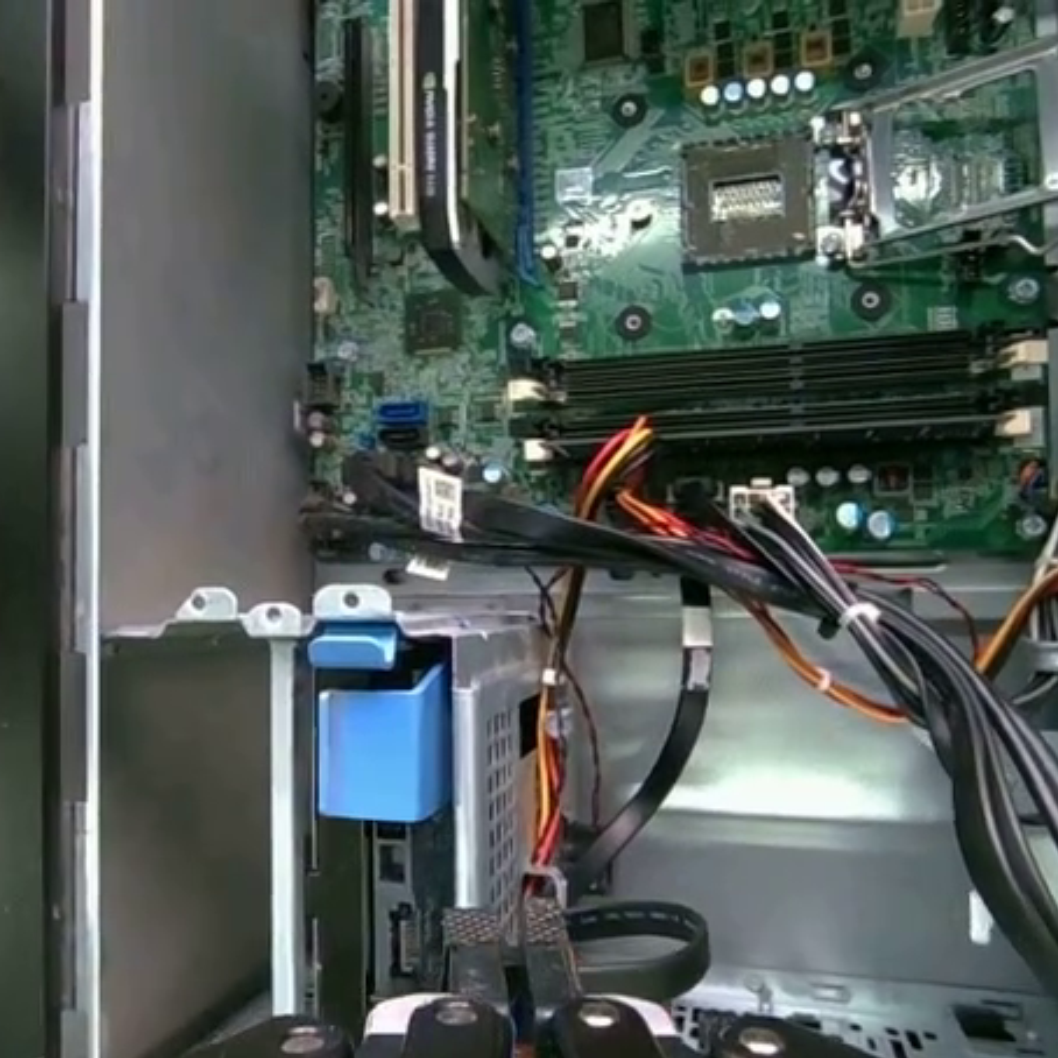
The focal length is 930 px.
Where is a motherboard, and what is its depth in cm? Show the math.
Pixel: (744, 222)
Edge pixels: (317, 254), (1048, 284)
Span in pixels = √((1048 - 317)² + (284 - 254)²) = 732 px
Actual span ≈ 24.3 cm
Distance from the camera = focal length × actual span / span in pixels = 930 × 24.3 / 732 = 30.9 cm
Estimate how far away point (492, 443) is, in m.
0.328
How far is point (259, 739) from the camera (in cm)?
31.2
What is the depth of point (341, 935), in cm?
19.4
